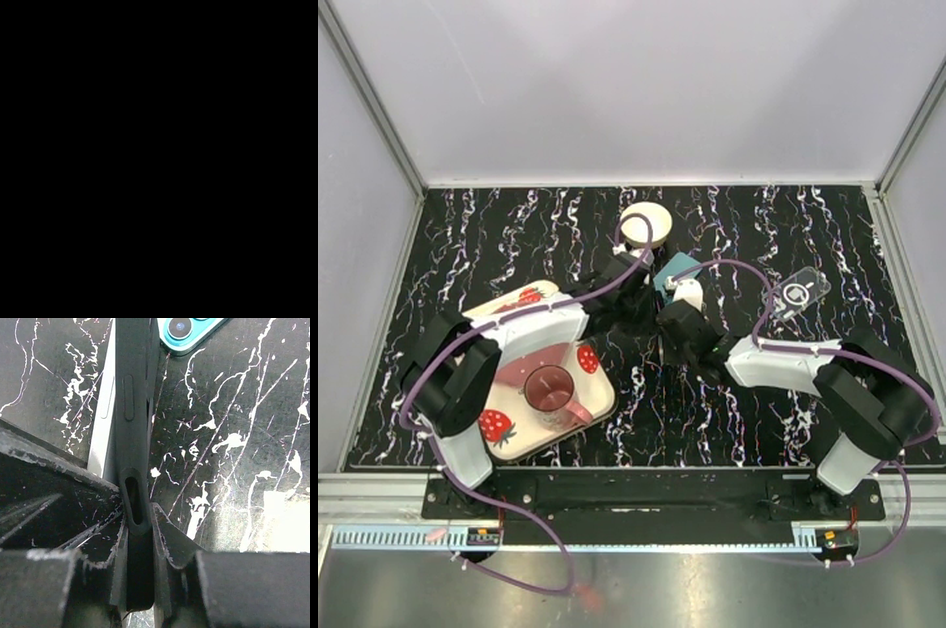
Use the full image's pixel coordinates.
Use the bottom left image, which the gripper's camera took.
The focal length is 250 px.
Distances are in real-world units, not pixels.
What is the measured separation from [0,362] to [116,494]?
0.526ft

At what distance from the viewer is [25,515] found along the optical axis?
0.066m

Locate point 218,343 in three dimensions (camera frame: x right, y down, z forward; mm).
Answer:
(41, -85, 168)

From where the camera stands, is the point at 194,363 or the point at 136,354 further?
the point at 194,363

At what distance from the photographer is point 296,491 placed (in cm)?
16.6

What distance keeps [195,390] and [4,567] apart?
0.161 metres

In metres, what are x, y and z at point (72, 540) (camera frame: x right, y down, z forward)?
(-0.029, 0.024, 0.087)

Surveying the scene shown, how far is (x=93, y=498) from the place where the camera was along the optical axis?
0.286ft

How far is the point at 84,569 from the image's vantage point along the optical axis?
3.8 cm

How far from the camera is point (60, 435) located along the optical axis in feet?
0.592

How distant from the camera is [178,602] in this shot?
5.4cm

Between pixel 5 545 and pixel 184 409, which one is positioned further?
pixel 184 409

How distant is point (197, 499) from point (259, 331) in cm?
11.6

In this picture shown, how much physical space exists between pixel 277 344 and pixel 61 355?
0.481 feet

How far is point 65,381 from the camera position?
0.179 m

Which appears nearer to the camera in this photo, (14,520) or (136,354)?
(14,520)

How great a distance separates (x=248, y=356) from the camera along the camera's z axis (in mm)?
166
